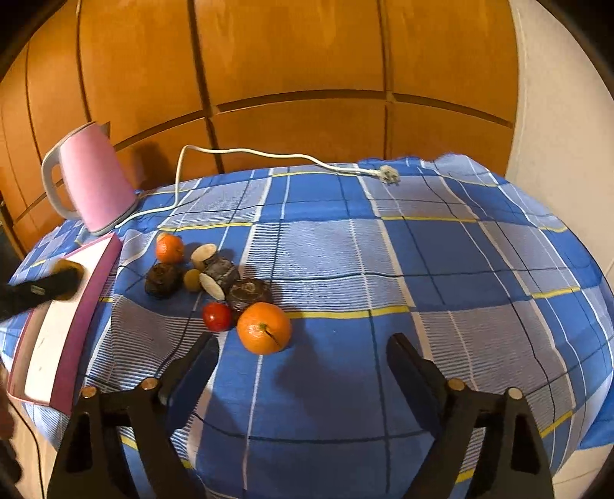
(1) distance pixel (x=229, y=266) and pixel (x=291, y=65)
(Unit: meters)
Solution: 0.416 m
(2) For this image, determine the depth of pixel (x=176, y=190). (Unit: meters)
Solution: 0.359 m
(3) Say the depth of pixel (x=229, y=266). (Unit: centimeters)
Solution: 21.9 cm
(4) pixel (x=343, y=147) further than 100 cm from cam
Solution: no
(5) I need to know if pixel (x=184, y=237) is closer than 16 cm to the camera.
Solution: no
